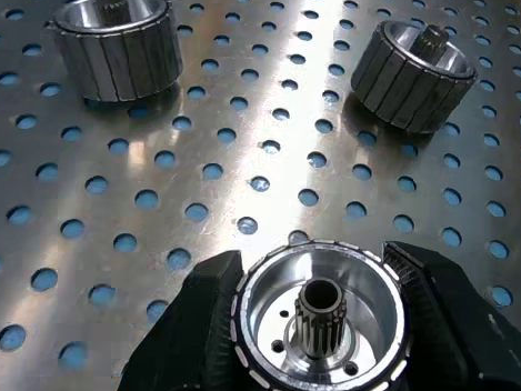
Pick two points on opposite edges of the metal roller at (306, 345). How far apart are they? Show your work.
Real span ≈ 3.3 cm
Edge pixels: (241, 361), (407, 321)
Span in pixels = √((407 − 241)² + (361 − 321)²) = 171 px
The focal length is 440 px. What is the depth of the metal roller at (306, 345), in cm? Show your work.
Depth = focal length × real span ÷ span in pixels = 440 × 3.3 ÷ 171 = 8.5 cm
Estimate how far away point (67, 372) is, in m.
0.101
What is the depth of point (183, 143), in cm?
14.4
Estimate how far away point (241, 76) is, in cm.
16.7
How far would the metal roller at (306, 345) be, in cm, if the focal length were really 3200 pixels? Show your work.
Depth = focal length × real span ÷ span in pixels = 3200 × 3.3 ÷ 171 = 61.8 cm
